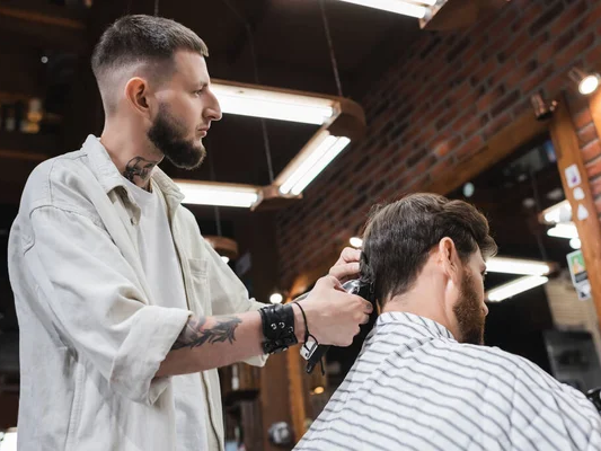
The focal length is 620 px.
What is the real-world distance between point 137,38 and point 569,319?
8837mm

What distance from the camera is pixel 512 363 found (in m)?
1.03

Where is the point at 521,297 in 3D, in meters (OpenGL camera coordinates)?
(2.94, -0.95, -8.26)

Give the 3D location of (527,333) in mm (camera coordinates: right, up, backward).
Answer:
(2955, -1405, -8115)

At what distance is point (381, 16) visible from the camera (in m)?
4.57

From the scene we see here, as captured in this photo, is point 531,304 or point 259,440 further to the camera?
point 531,304

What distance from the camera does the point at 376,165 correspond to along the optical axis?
4.96 metres

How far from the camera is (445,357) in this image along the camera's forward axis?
1.09 meters

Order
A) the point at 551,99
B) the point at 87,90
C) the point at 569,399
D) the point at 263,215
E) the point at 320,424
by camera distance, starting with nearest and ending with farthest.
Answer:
the point at 569,399 < the point at 320,424 < the point at 551,99 < the point at 87,90 < the point at 263,215

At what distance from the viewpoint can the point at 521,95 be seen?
369 centimetres

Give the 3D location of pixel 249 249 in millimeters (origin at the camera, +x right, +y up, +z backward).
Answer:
(-524, -250, -6348)

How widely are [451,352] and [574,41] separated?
2.83 metres

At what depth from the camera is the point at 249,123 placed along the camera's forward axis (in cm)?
550

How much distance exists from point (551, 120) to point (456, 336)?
8.05ft

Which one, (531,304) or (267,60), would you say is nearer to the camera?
(267,60)

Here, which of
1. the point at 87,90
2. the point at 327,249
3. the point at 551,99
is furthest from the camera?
the point at 327,249

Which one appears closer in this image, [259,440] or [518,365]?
[518,365]

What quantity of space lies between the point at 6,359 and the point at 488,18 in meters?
7.30

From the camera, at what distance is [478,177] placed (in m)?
4.14

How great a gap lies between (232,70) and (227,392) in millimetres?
3211

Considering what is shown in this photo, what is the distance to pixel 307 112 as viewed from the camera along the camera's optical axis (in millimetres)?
3203

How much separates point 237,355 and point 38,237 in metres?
0.41

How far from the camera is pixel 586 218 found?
10.3ft
